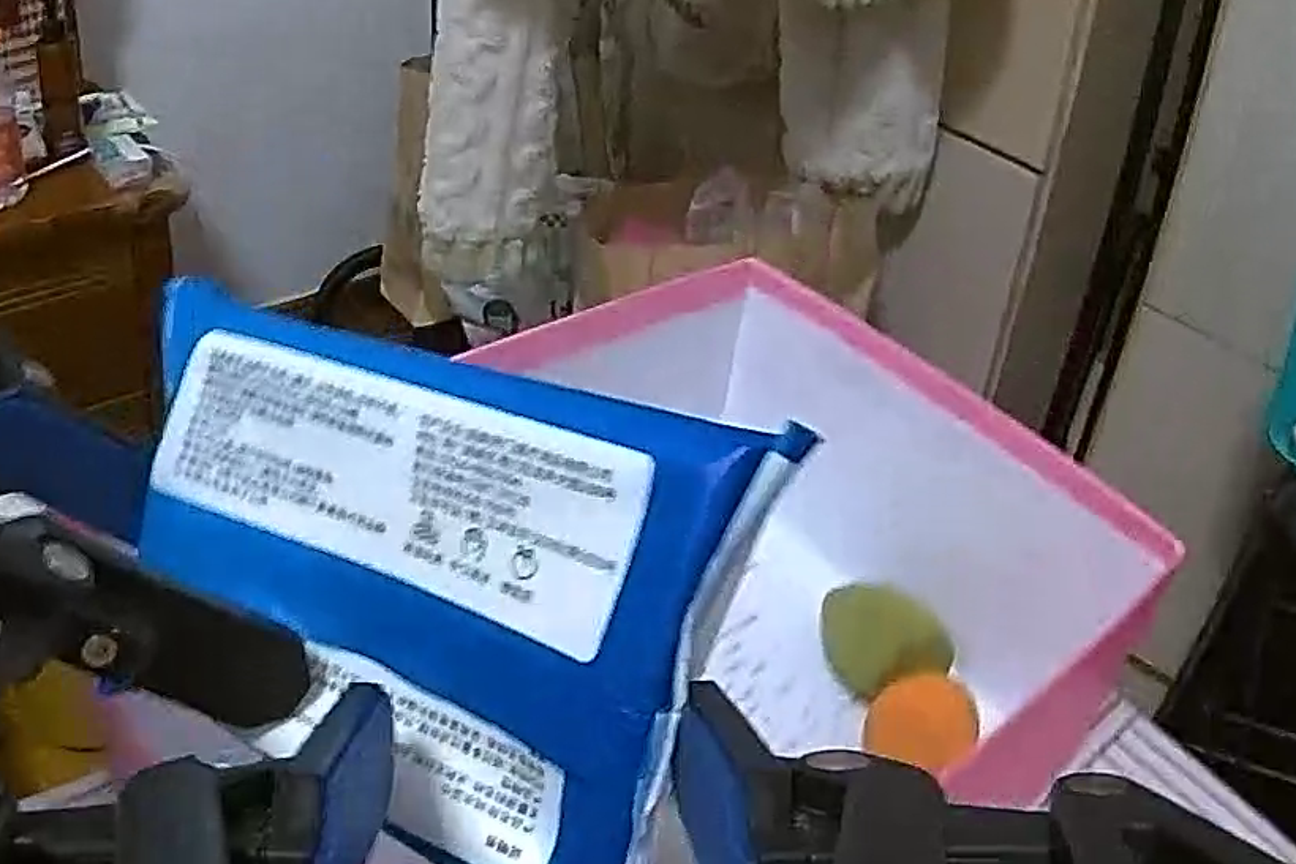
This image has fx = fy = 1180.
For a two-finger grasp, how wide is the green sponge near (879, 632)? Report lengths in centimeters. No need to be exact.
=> 4 centimetres.
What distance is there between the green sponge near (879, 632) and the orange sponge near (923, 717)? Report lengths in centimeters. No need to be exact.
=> 4 centimetres.
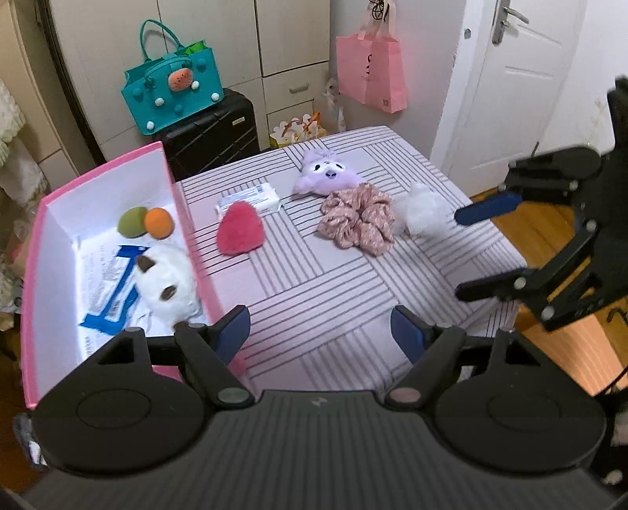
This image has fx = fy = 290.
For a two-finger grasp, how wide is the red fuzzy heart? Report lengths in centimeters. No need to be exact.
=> 5 centimetres.
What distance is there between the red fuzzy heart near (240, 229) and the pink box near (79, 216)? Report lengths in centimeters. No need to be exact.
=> 25 centimetres.
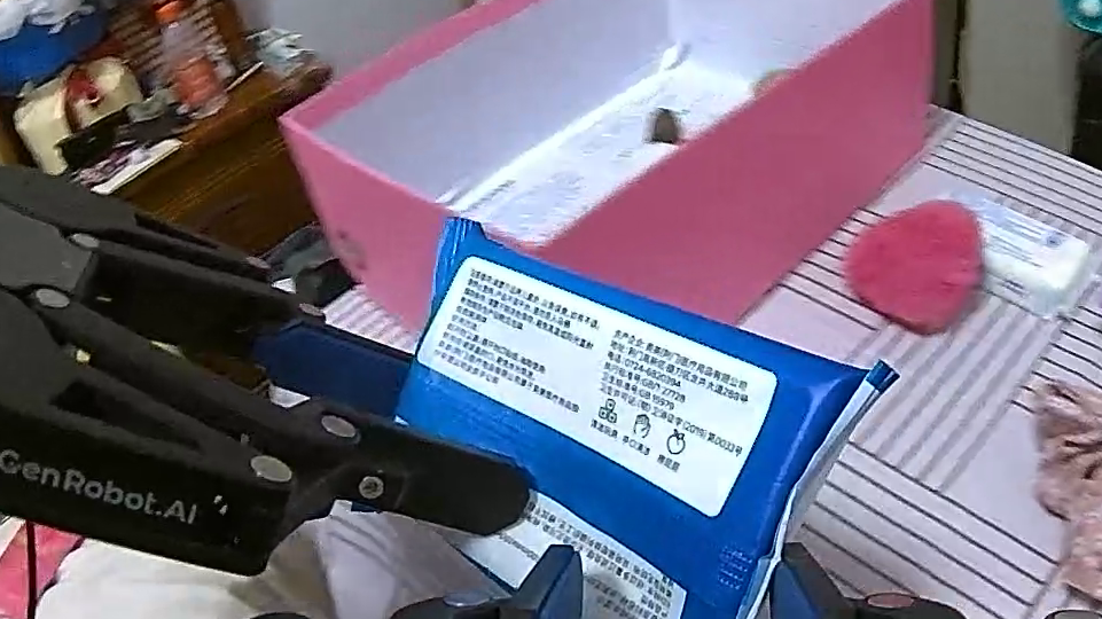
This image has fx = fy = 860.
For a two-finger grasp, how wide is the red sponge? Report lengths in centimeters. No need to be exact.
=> 5 centimetres.
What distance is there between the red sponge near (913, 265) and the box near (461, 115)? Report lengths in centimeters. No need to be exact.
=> 26 centimetres.
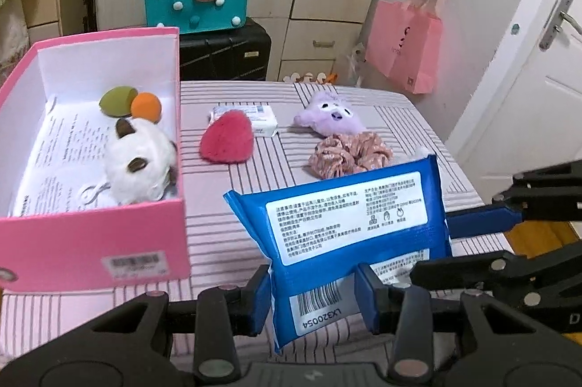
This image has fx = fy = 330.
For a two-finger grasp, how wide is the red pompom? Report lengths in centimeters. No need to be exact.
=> 6 centimetres.
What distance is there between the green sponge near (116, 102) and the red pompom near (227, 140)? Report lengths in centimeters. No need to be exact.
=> 16 centimetres.
